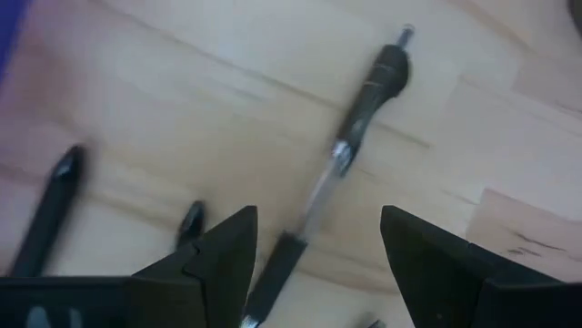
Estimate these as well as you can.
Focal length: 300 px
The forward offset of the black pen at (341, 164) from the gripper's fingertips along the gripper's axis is 0.017 m.
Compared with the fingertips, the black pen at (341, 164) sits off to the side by 0.009 m right.
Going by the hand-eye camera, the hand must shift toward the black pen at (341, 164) up.
